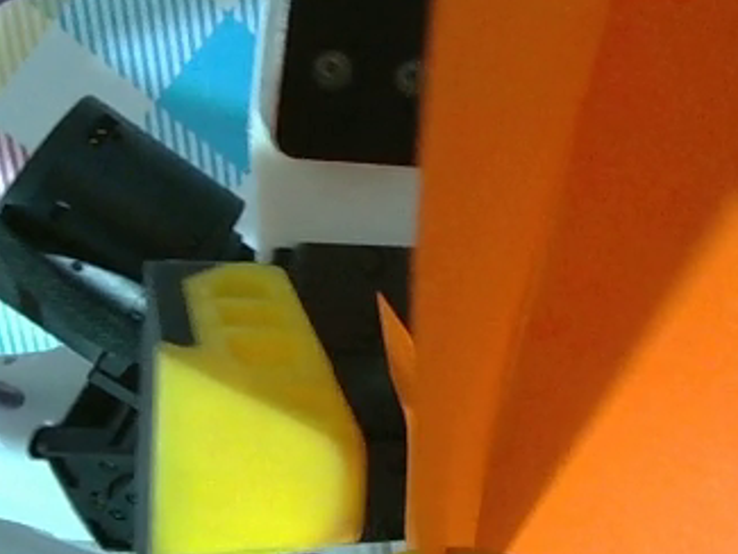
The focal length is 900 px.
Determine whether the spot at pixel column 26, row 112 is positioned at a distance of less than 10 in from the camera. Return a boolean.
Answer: False
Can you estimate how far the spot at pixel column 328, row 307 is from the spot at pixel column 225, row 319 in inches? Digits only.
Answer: 1.8
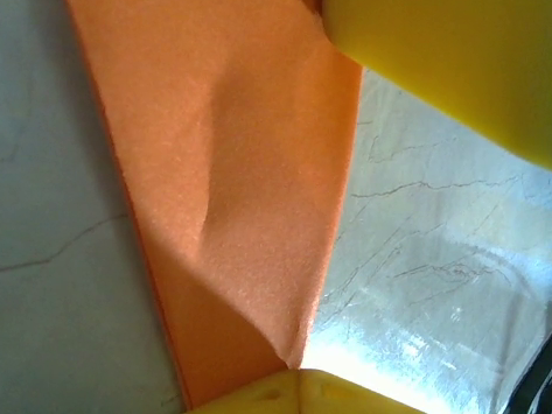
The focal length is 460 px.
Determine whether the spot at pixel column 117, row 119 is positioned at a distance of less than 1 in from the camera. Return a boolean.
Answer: False
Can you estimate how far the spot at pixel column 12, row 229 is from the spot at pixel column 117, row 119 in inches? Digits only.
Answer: 0.6
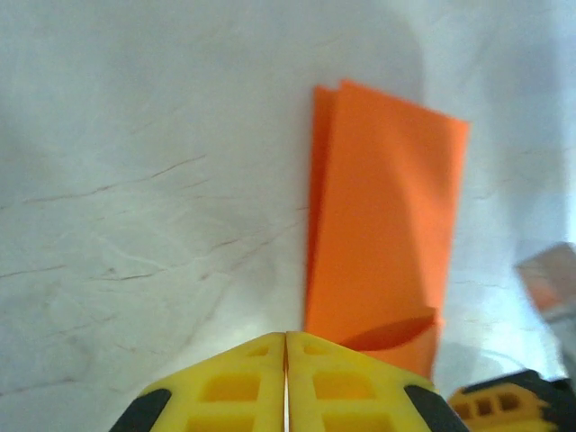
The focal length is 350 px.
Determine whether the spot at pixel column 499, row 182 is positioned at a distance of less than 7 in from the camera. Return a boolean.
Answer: False
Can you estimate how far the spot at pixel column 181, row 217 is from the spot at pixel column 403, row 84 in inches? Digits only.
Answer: 4.6
